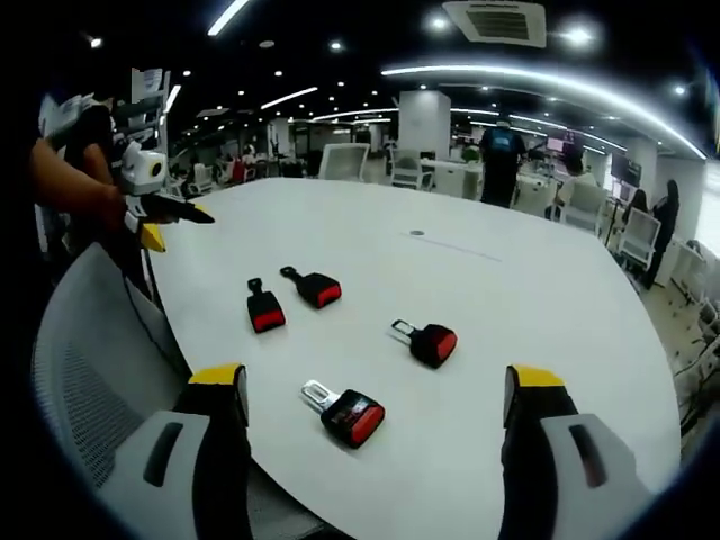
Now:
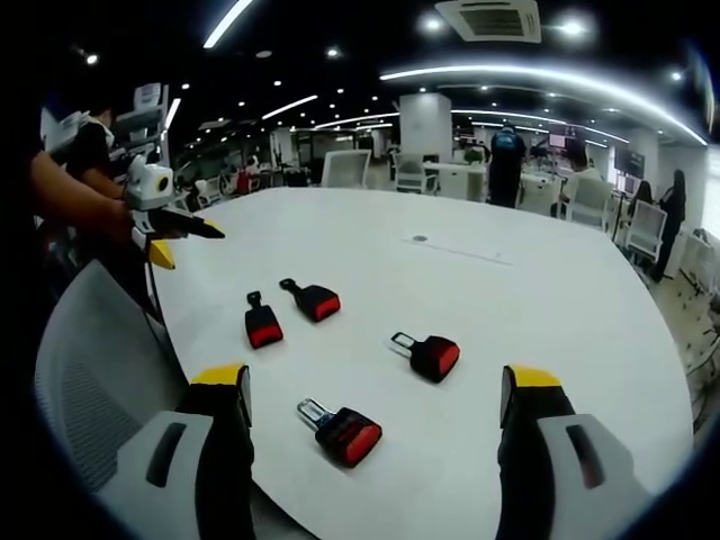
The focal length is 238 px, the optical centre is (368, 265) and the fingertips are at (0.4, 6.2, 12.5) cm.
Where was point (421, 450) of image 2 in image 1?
[423, 432]
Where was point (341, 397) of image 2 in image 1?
[345, 380]
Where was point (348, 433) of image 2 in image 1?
[352, 415]
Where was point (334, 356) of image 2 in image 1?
[336, 341]
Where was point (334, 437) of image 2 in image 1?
[338, 419]
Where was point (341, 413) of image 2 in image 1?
[345, 395]
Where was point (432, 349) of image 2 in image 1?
[431, 337]
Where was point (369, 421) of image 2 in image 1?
[373, 402]
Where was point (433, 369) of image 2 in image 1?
[432, 356]
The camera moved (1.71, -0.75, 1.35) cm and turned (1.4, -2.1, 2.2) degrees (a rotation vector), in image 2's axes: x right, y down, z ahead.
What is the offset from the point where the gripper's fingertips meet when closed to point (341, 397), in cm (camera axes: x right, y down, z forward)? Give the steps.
Same point in image 1: (345, 380)
Lens distortion: too large to triangulate
Estimated depth ≈ 24.1 cm
Right of the camera ≈ -3.1 cm
Down from the camera ≈ 15.1 cm
From the fingertips = (right, down, depth) - fingertips = (-3.1, 15.1, 24.1) - (0.4, 6.2, 12.5) = (-3.5, 8.9, 11.6) cm
Between the fingers? no
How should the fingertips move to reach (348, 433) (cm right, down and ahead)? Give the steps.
Same point in image 1: (352, 415)
Lens distortion: too large to triangulate
Estimated depth ≈ 17.6 cm
Right of the camera ≈ -1.8 cm
Down from the camera ≈ 15.2 cm
From the fingertips = (right, down, depth) - fingertips = (-1.8, 15.2, 17.6) - (0.4, 6.2, 12.5) = (-2.2, 9.0, 5.1) cm
Between the fingers? no
